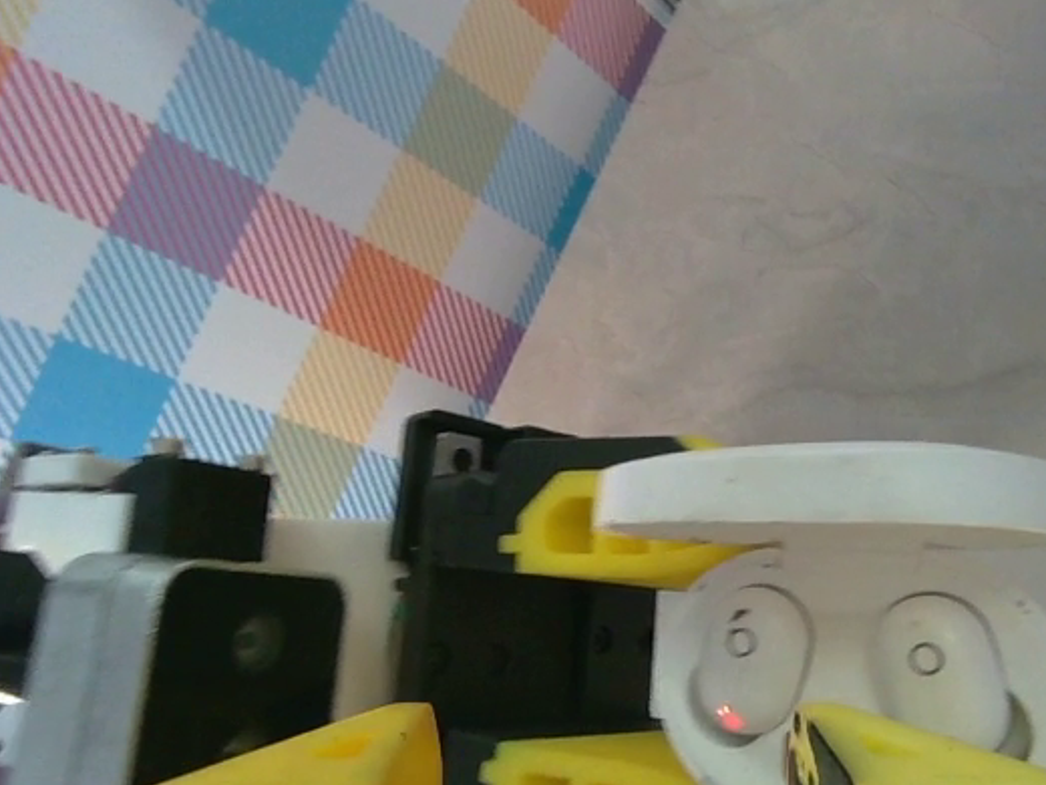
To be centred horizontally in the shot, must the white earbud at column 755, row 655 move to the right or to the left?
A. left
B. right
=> A.
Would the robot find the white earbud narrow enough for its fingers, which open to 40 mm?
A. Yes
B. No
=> A.
